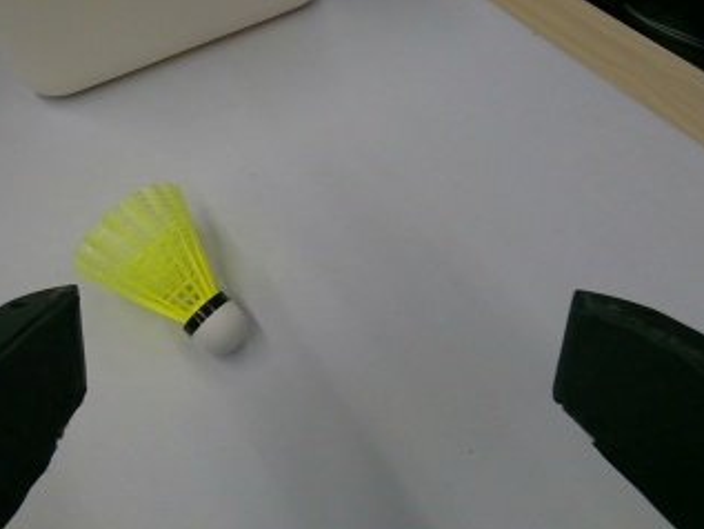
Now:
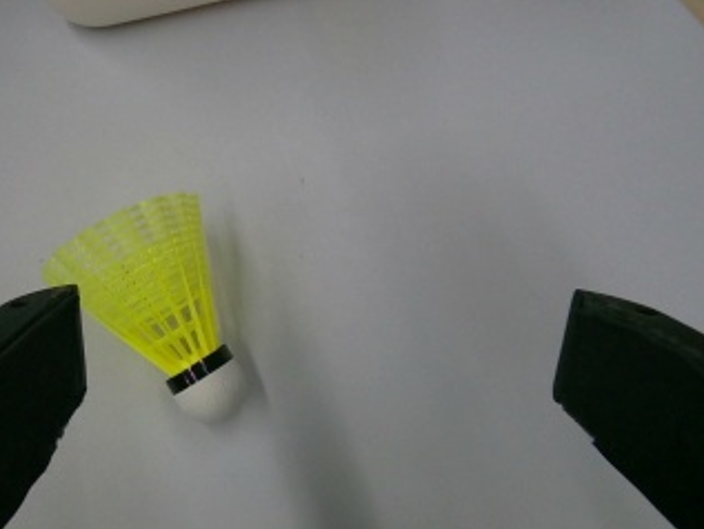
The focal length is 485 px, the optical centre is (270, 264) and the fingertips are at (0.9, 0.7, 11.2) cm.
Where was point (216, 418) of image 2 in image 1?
[227, 350]
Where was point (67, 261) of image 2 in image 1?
[94, 241]
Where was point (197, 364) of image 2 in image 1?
[203, 306]
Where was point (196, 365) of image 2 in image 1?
[203, 307]
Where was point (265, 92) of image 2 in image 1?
[210, 118]
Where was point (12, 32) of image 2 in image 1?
out of view
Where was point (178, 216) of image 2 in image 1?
[170, 199]
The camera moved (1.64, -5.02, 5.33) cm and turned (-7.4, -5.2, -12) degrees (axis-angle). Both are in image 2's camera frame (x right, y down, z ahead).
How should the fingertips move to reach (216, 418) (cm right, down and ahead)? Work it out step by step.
Match in image 1: (227, 350)
Lens distortion: small
Corrected for the turn = (227, 350) rotated by (7.4, 5.2, 12) degrees = (261, 281)
Disparity in y = 281 - 418 = -137 px
Pixels from centre = 281 - 264 = 17 px
Depth = (focal length · move down - pixels from centre · move ahead) / disparity = (485 · (-5.02) - 17 · 5.33) / (-137) = (-2434.7 - 90.61) / (-137) = -2525.31 / (-137) = 18.4 cm
Right of the camera = (x - centre x) · depth / focal length = (216 - 270) · 18.4 / 485 = -2.0 cm
Down from the camera = (y - centre y) · depth / focal length = (418 - 264) · 18.4 / 485 = 5.8 cm
Offset = (right, down, depth) - fingertips = (-2.0, 5.8, 18.4) - (0.9, 0.7, 11.2) = (-2.9, 5.1, 7.2) cm
Between the fingers? no
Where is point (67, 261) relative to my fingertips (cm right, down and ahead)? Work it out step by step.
Match in image 1: (94, 241)
Lens distortion: small
Corrected for the turn = (94, 241) rotated by (7.4, 5.2, 12) degrees = (154, 148)
Disparity in y = 148 - 261 = -113 px
Pixels from centre = 148 - 264 = -116 px
Depth = (focal length · move down - pixels from centre · move ahead) / disparity = (485 · (-5.02) - (-116) · 5.33) / (-113) = (-2434.7 - (-618.28)) / (-113) = -1816.42 / (-113) = 16.1 cm
Right of the camera = (x - centre x) · depth / focal length = (67 - 270) · 16.1 / 485 = -6.7 cm
Down from the camera = (y - centre y) · depth / focal length = (261 - 264) · 16.1 / 485 = -0.1 cm
Offset = (right, down, depth) - fingertips = (-6.7, -0.1, 16.1) - (0.9, 0.7, 11.2) = (-7.6, -0.8, 4.9) cm
Between the fingers? no
